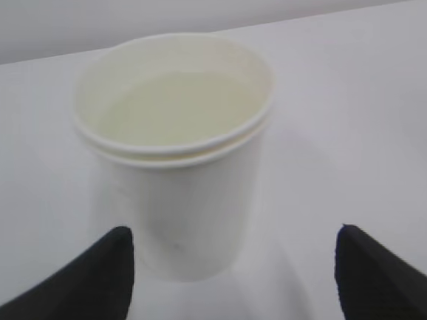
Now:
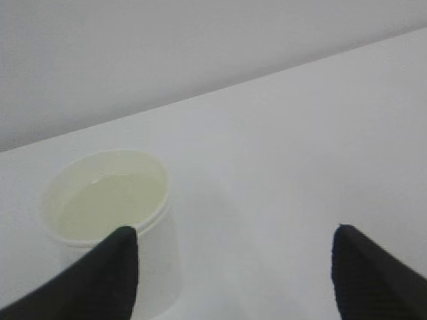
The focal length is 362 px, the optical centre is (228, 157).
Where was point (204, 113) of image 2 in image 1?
[277, 41]
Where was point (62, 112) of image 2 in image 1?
[108, 22]
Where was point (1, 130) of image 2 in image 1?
[38, 34]
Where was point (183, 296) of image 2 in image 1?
[251, 259]
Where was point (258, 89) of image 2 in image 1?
[345, 22]
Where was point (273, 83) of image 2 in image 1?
[365, 17]
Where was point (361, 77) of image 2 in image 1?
out of view
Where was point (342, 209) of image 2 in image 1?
out of view
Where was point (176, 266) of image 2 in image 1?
[242, 218]
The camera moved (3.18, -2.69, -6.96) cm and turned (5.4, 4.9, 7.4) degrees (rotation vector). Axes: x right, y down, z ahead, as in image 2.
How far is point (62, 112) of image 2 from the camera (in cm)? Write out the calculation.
Match in image 1: (108, 22)
Lens distortion: small
With the camera's turn undone = (108, 22) rotated by (-5.4, -4.9, -7.4) degrees = (62, 74)
Parallax in y = 74 - 112 = -38 px
Pixels from centre = 74 - 157 = -83 px
Depth = (focal length * move down - pixels from centre * move ahead) / parallax = (362 * (-2.69) - (-83) * (-6.96)) / (-38) = (-973.78 - 577.68) / (-38) = -1551.46 / (-38) = 40.8 cm
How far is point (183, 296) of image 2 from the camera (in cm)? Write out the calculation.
Match in image 1: (251, 259)
Lens distortion: small
With the camera's turn undone = (251, 259) rotated by (-5.4, -4.9, -7.4) degrees = (236, 294)
Parallax in x = 236 - 183 = 53 px
Pixels from centre = 236 - 228 = 8 px
Depth = (focal length * move right - pixels from centre * move ahead) / parallax = (362 * 3.18 - 8 * (-6.96)) / 53 = (1151.16 - (-55.68)) / 53 = 1206.84 / 53 = 22.8 cm
